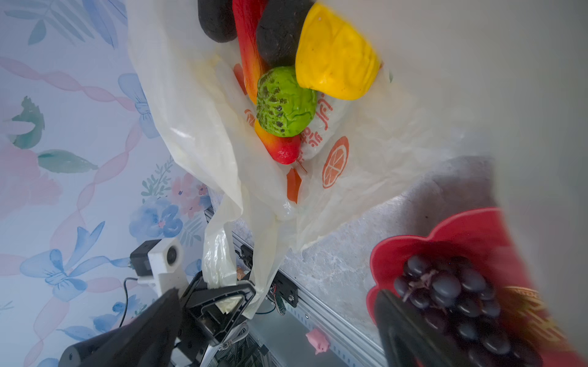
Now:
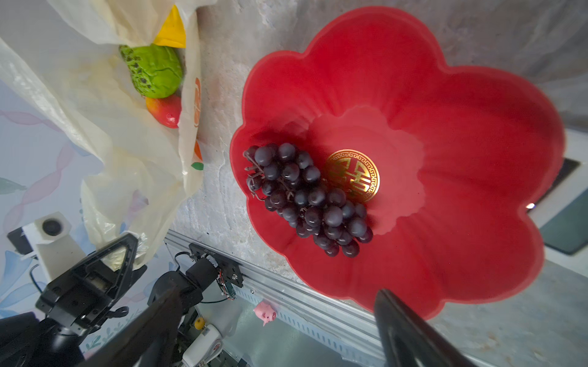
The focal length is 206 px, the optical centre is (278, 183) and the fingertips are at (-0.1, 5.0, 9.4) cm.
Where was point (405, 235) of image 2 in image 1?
out of view
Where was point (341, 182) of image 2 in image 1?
[514, 314]
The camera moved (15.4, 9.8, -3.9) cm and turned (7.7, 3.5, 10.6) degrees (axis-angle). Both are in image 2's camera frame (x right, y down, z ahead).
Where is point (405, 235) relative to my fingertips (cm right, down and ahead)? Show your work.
In image 1: out of view, so can't triangulate
Depth: about 20.3 cm
Right of the camera: about 12.6 cm
Down from the camera: about 4.8 cm
Offset = (right, down, depth) - fingertips = (12.6, 4.8, 20.3) - (-0.1, 5.0, 9.4) = (12.7, -0.2, 10.9) cm
Would the fingertips close on that exact spot? no
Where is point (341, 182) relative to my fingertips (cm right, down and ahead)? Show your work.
In image 1: (514, 314)
Lens distortion: small
Without the rotation = (514, 314) rotated by (-7.7, -3.5, -10.6) degrees = (526, 298)
Parallax in x = 526 - 341 = 185 px
Pixels from centre = 526 - 278 = 248 px
Depth = (focal length * move right - pixels from centre * move ahead) / parallax = (206 * 15.4 - 248 * (-3.9)) / 185 = (3172.4 - (-967.2)) / 185 = 4139.6 / 185 = 22.4 cm
Right of the camera = (x - centre x) * depth / focal length = (341 - 278) * 22.4 / 206 = 6.9 cm
Down from the camera = (y - centre y) * depth / focal length = (182 - 183) * 22.4 / 206 = -0.1 cm
Offset = (right, down, depth) - fingertips = (6.9, -0.1, 22.4) - (-0.1, 5.0, 9.4) = (7.0, -5.1, 13.0) cm
Would the fingertips close on that exact spot? no
